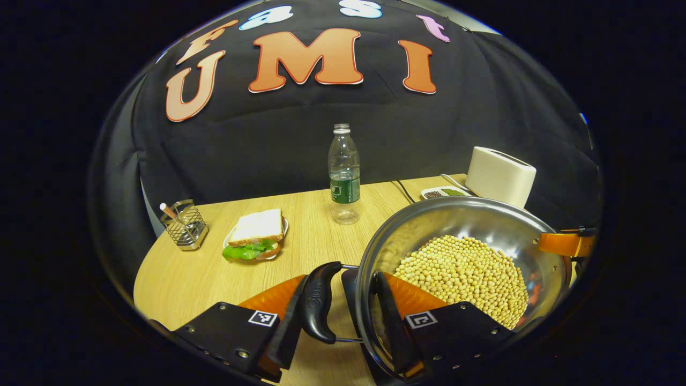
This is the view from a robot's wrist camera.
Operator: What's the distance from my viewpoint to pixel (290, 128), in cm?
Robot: 49 centimeters.
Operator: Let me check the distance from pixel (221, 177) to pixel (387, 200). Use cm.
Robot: 60 centimeters.
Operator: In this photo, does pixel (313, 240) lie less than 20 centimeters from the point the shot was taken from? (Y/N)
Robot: N.
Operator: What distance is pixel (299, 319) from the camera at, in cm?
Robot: 7 centimeters.
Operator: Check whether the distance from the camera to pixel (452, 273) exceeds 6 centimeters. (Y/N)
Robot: Y.
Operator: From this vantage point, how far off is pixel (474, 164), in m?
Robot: 0.36 meters.
